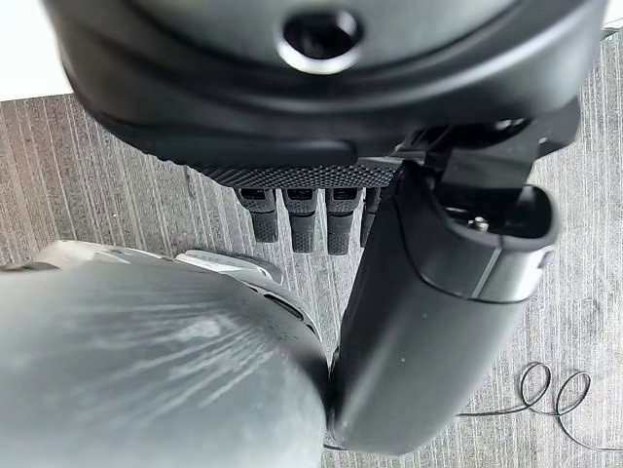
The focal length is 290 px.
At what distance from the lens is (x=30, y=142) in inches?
19.77

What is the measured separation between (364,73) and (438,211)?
26mm

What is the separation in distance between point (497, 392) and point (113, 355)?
30.99 inches

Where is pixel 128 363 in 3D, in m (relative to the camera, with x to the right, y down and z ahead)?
(-0.042, 0.025, 0.062)

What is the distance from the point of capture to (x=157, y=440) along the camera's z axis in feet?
0.182

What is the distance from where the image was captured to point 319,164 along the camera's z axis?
0.197 ft

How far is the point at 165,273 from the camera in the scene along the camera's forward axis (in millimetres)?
98

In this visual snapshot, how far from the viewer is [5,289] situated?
0.064 meters

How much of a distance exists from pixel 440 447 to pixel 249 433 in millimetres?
747

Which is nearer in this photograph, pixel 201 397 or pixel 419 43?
pixel 419 43

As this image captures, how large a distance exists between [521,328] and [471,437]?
267 millimetres

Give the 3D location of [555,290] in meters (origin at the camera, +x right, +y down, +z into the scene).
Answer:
(0.502, 0.097, 0.639)

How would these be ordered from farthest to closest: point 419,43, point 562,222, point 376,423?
point 562,222 > point 376,423 > point 419,43

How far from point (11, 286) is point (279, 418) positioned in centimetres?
7.1

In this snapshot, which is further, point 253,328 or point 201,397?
point 253,328

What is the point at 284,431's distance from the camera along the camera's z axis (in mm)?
77

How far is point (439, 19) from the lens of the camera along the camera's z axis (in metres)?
0.036

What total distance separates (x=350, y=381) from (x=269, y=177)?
0.063 m

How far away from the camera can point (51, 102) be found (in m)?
0.493

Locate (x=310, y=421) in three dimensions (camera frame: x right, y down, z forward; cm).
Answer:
(-0.5, 5.2, 8.7)

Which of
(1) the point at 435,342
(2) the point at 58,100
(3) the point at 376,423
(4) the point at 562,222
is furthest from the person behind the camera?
(4) the point at 562,222

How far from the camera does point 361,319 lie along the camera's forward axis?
0.074 metres

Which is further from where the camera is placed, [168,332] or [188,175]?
[188,175]
